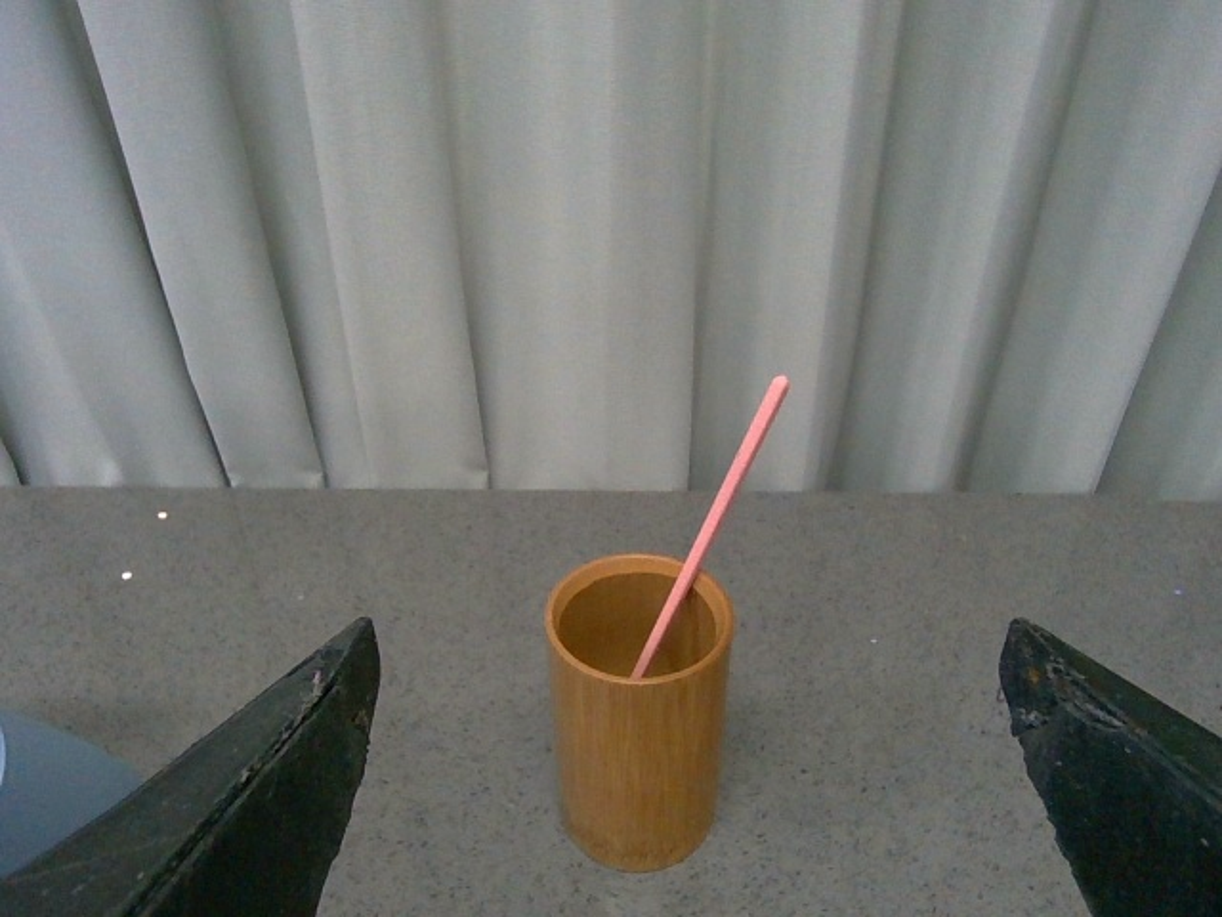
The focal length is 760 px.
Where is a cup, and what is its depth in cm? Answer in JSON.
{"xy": [638, 740], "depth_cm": 30.8}
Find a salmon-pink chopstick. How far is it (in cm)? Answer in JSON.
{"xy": [774, 396], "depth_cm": 32.0}
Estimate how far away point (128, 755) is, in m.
0.42
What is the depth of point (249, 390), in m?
0.59
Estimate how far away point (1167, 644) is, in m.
0.48
